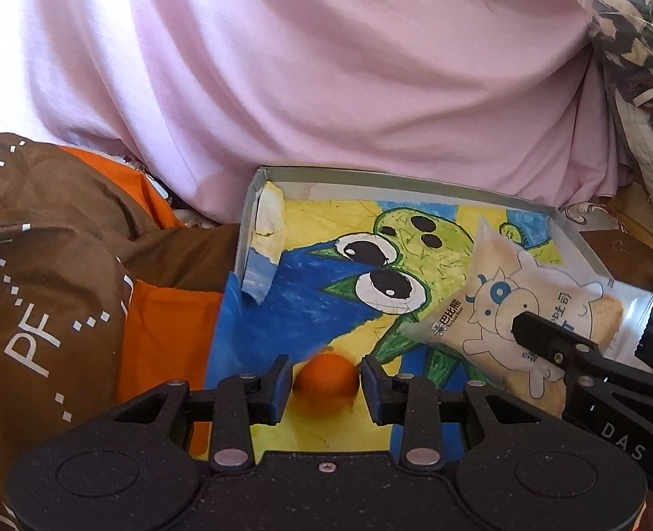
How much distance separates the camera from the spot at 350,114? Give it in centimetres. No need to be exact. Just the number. 28
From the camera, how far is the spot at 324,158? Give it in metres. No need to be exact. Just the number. 0.29
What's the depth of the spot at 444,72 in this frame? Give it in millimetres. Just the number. 267
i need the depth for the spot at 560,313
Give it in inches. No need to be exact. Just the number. 5
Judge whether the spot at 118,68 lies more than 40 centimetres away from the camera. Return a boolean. False
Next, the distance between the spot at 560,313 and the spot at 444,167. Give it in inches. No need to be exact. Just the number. 9
